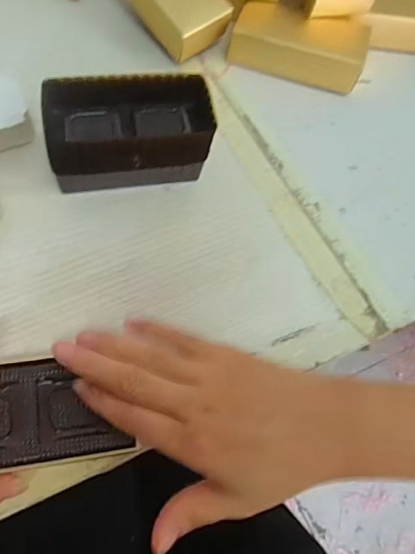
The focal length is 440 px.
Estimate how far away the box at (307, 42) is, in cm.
39.2
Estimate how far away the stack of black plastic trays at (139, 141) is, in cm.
32.1
